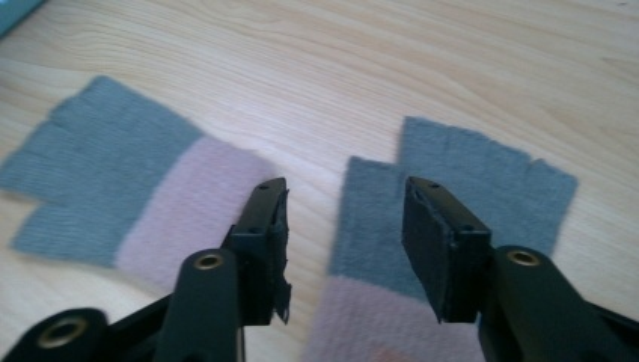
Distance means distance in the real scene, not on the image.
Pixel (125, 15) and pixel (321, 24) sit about 6.1 inches from each other.
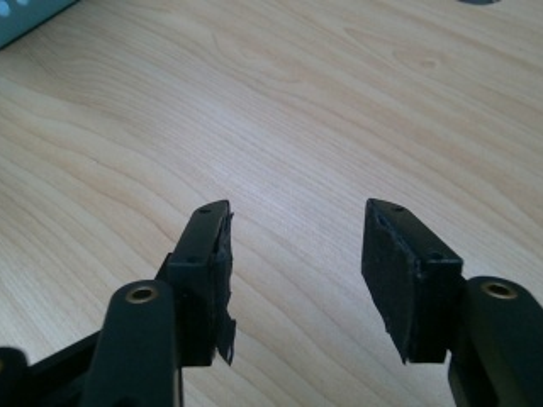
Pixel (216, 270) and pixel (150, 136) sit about 6.4 inches from each other.
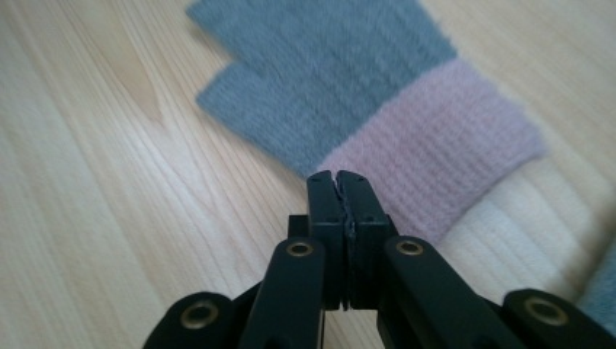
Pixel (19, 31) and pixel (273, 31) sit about 5.4 inches from each other.
